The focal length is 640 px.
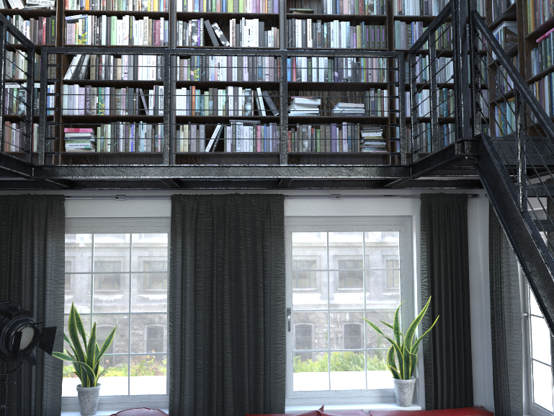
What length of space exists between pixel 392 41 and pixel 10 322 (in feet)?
12.0

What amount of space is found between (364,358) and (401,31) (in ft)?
9.19

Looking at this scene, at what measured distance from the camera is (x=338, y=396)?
17.9 ft

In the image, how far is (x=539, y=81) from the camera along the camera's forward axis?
12.9ft

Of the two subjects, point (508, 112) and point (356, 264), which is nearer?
point (508, 112)

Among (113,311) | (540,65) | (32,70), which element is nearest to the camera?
(540,65)

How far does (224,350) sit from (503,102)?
9.46 feet

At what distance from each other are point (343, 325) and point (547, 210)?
2.07m

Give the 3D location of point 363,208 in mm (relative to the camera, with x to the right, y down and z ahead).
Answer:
(741, 0, 5454)

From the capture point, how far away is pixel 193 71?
17.0ft

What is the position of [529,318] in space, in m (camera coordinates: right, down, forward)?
(1.99, 0.87, 5.02)

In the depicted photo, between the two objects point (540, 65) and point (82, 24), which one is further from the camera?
point (82, 24)

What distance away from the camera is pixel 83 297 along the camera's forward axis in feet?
17.9

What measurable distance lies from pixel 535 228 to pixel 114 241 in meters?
3.71

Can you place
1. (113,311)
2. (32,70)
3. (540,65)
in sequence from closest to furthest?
(540,65)
(32,70)
(113,311)

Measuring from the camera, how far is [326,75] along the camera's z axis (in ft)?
17.2

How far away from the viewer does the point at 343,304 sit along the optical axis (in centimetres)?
554

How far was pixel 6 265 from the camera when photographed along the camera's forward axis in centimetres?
521

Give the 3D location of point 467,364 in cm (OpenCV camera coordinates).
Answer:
(158, 129, 529)

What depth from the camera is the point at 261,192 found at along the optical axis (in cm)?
542

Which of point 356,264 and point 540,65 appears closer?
point 540,65

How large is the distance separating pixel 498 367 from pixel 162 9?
395 cm

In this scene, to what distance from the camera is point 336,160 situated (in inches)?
215
